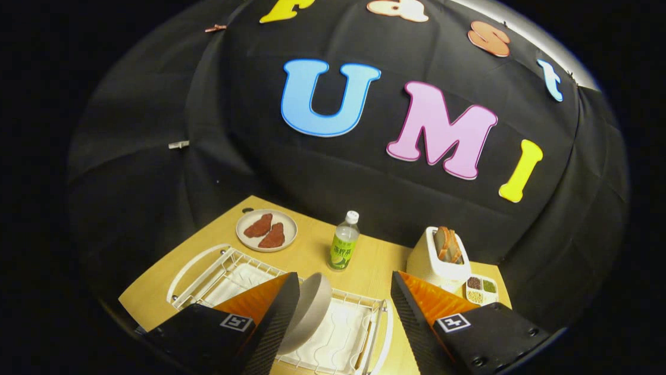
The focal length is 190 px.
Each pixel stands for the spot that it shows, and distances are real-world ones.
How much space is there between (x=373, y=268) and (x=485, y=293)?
42.0 cm

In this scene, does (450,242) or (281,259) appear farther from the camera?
(281,259)

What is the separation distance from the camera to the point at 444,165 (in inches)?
23.35

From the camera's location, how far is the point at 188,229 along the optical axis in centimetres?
78.6

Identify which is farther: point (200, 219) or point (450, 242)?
point (200, 219)

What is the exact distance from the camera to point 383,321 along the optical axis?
13.78 inches

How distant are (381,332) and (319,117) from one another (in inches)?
29.03

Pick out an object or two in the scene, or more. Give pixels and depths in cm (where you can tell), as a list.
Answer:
- white wire dish rack (345, 347)
- green drink bottle (343, 243): 44.3 cm
- pale plate (309, 311)
- wooden table (375, 266): 53.3 cm

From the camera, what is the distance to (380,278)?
1.606ft

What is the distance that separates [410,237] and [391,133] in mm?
486

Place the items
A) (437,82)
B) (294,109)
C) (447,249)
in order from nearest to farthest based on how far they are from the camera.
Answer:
1. (447,249)
2. (437,82)
3. (294,109)

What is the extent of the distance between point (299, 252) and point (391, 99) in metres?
0.616

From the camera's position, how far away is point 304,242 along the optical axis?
1.929 ft

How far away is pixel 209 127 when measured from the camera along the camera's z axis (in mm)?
708

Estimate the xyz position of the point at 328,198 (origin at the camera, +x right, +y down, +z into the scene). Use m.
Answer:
(-0.019, 0.048, 0.745)

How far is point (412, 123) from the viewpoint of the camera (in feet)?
1.848

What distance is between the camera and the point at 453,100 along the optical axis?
0.494 m

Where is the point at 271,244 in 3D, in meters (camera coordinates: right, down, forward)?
(-0.184, 0.187, 0.529)
